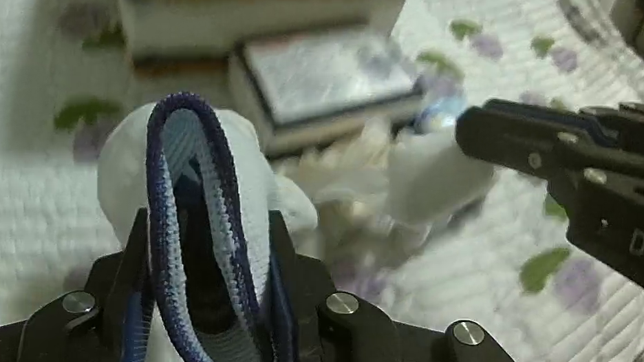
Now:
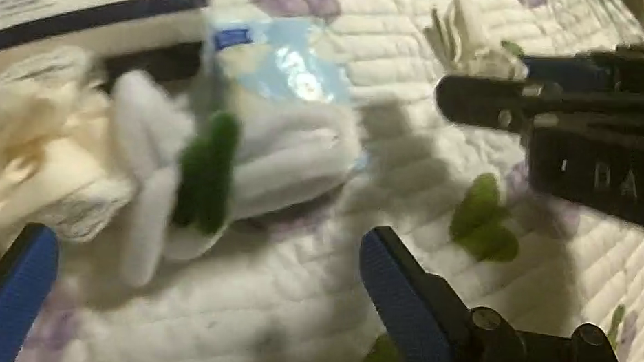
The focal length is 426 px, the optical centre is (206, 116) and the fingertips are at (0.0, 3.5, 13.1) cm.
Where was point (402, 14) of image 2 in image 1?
[495, 89]
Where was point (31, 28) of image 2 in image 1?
[347, 105]
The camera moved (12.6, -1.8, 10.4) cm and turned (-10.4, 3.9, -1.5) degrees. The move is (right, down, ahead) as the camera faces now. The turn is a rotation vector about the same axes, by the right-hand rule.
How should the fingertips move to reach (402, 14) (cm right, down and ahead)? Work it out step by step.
Same point in image 1: (495, 89)
Lens distortion: too large to triangulate
Depth: about 22.6 cm
Right of the camera: about 11.5 cm
Down from the camera: about -6.0 cm
Offset = (right, down, depth) - fingertips = (11.5, -6.0, 22.6) - (0.0, 3.5, 13.1) = (11.5, -9.5, 9.5) cm
Between the fingers? no
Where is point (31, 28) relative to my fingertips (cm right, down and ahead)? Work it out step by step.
Same point in image 1: (347, 105)
Lens distortion: too large to triangulate
Depth: about 13.4 cm
Right of the camera: about -6.0 cm
Down from the camera: about -3.0 cm
Offset = (right, down, depth) - fingertips = (-6.0, -3.0, 13.4) - (0.0, 3.5, 13.1) = (-6.0, -6.5, 0.3) cm
Between the fingers? no
